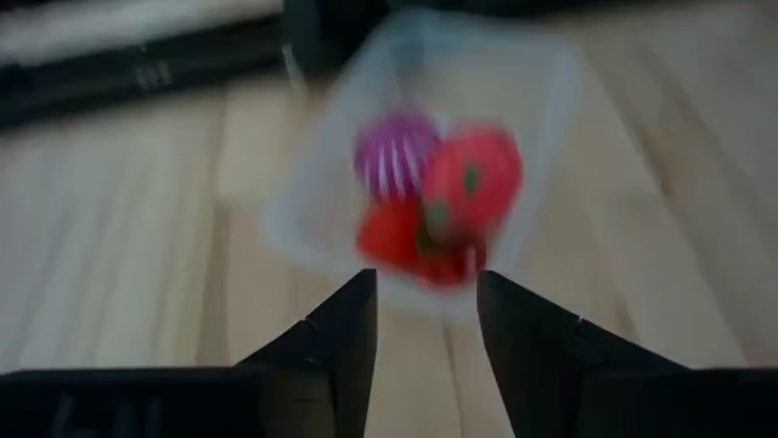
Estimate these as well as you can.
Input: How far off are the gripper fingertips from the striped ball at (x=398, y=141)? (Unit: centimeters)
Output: 12.5 cm
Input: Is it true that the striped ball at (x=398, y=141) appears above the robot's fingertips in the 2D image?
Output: yes
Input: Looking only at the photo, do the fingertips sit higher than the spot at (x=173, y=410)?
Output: yes
